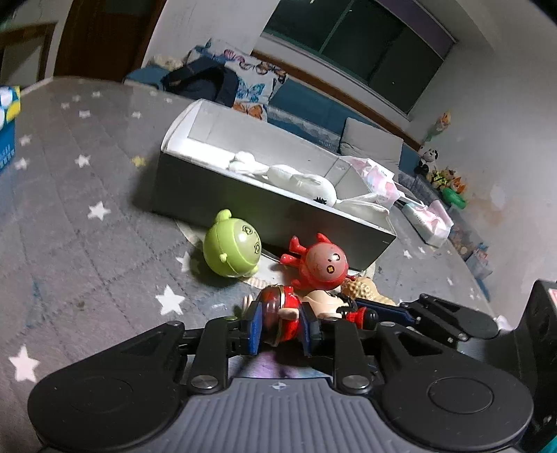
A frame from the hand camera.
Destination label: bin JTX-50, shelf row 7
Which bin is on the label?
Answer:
JTX-50
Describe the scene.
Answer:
A black gripper reaches towards a group of small round toys on a grey surface with white stars. An open box with pale items inside stands beyond them. Cushions and a few small colourful toys can be seen in the background.
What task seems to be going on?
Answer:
The gripper seems to be picking up small toys from the floor, perhaps to put them in the open box.
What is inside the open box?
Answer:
White, soft-looking items are in the open box.
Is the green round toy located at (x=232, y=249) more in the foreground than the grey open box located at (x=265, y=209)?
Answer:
Yes.
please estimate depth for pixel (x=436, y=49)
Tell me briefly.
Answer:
Pixel (x=436, y=49) sits 2038 millimeters from the camera.
